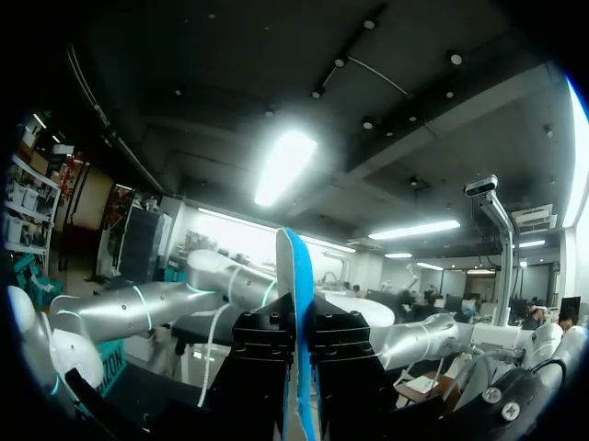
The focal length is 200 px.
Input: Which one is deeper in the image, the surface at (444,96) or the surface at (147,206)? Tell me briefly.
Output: The surface at (147,206) sits farther back.
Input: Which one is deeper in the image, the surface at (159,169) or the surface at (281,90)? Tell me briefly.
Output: The surface at (159,169) sits farther back.
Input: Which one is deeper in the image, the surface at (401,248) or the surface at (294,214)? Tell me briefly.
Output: The surface at (401,248) sits farther back.
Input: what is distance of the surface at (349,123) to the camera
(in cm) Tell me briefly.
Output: It's roughly 230 centimetres from the lens.
